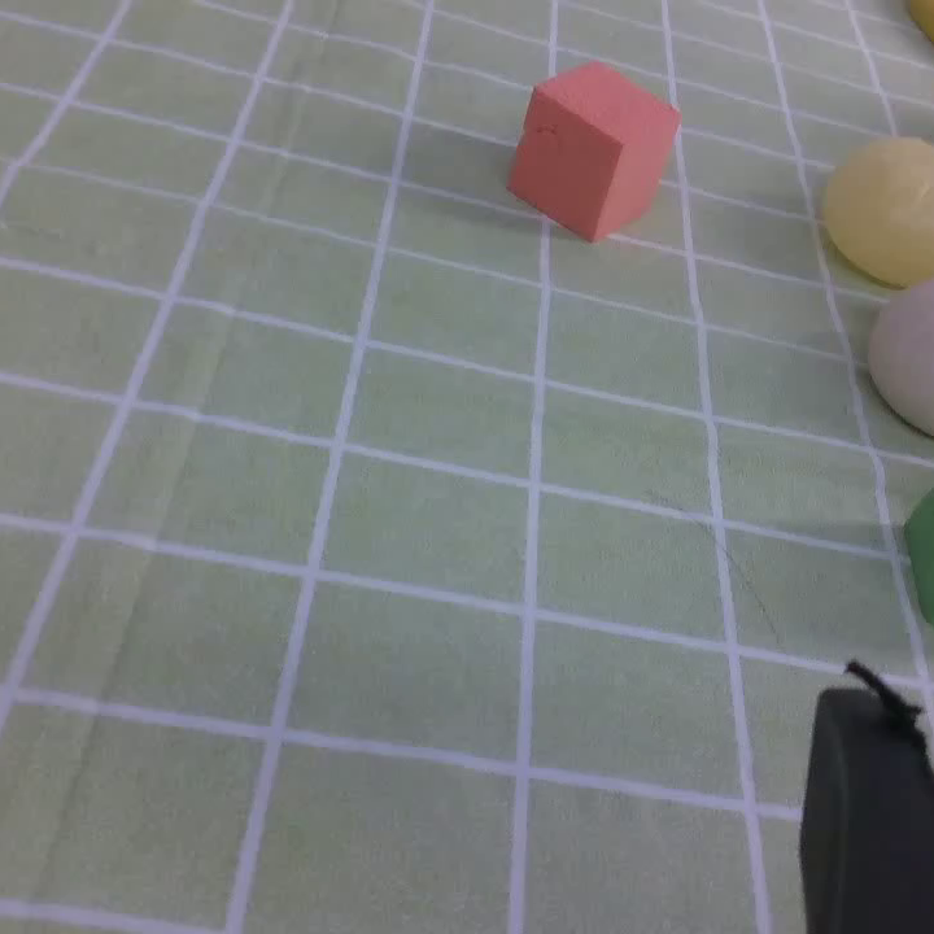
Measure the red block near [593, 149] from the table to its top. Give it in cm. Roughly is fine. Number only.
4
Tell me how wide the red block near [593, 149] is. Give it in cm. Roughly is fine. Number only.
5
